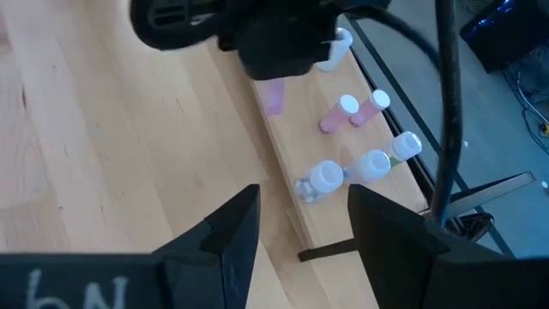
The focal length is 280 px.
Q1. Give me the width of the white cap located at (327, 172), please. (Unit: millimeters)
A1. Approximately 36 mm

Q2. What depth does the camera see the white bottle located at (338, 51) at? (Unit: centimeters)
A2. Approximately 40.0 cm

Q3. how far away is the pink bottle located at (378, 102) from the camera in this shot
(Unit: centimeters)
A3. Approximately 36.1 cm

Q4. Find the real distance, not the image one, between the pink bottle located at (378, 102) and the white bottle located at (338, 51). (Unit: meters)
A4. Approximately 0.100 m

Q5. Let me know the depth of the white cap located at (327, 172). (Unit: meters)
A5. Approximately 0.294 m

